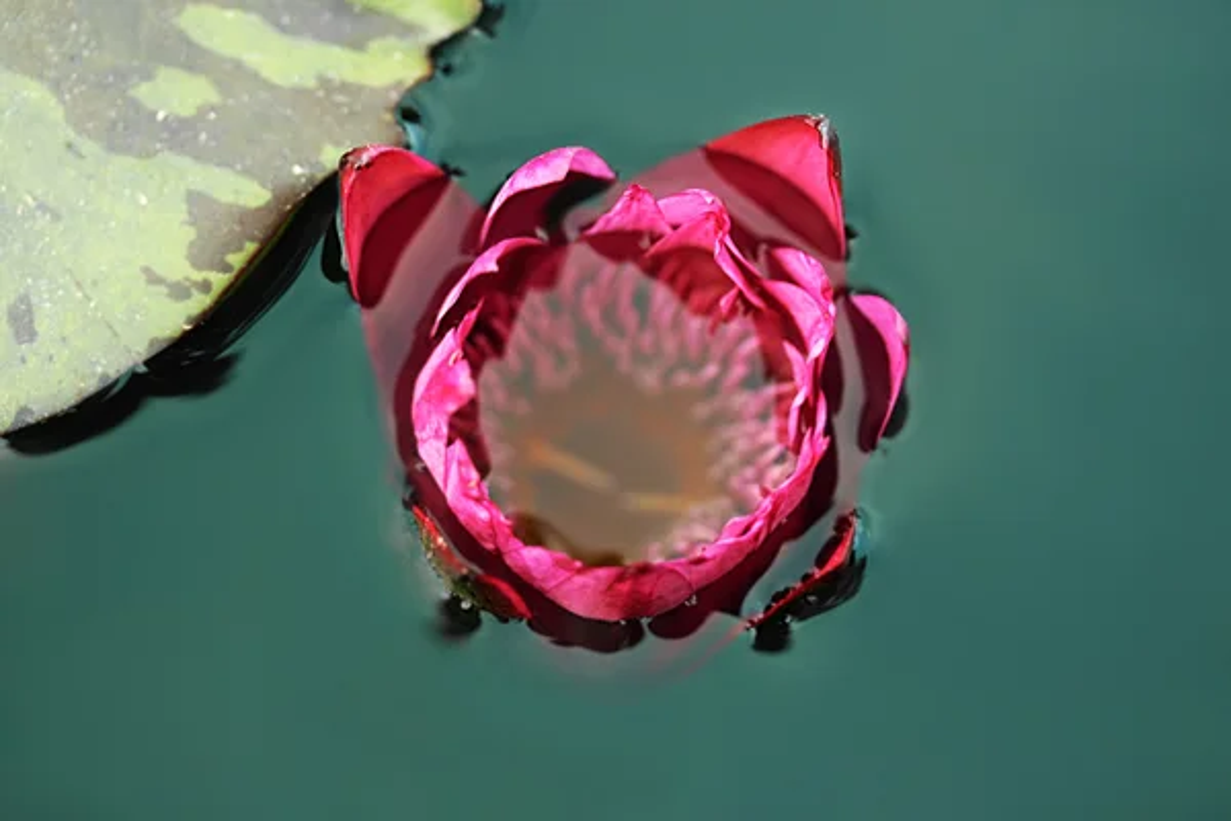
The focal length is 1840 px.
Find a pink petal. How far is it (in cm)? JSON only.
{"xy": [399, 257], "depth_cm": 31.2}
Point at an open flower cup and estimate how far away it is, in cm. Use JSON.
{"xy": [624, 372], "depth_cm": 33.9}
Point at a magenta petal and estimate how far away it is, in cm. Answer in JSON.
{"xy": [879, 360], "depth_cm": 31.1}
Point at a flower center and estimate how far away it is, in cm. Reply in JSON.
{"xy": [624, 415], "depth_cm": 33.9}
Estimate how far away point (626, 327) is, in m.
0.334
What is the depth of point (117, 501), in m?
0.325
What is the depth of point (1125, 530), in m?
0.326
